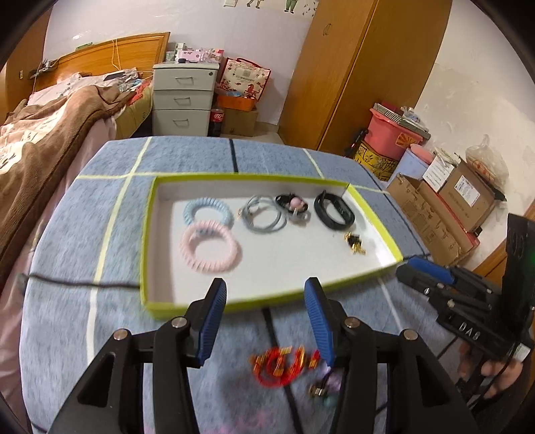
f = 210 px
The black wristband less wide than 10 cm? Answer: Yes
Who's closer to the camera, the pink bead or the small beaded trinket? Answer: It's the small beaded trinket.
